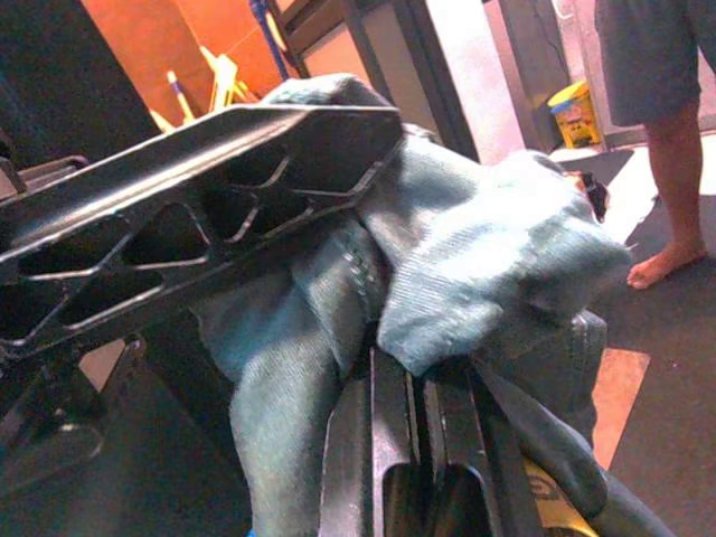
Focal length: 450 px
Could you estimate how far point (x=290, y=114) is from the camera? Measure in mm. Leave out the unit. 83
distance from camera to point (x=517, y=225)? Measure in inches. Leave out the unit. 3
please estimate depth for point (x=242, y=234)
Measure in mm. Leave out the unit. 85
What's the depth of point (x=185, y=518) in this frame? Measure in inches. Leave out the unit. 16
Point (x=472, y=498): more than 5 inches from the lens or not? Nope.
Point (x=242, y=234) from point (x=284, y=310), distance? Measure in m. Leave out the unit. 0.02
